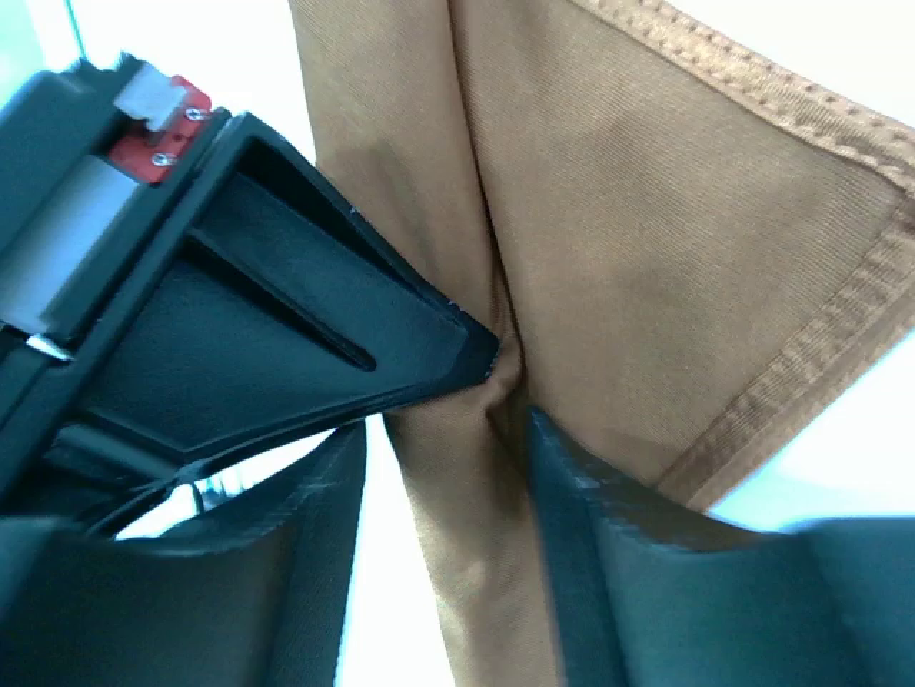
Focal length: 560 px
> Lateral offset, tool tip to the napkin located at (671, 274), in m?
0.047 m to the right to line up with the napkin located at (671, 274).
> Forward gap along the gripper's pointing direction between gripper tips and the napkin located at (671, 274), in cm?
0.6 cm.
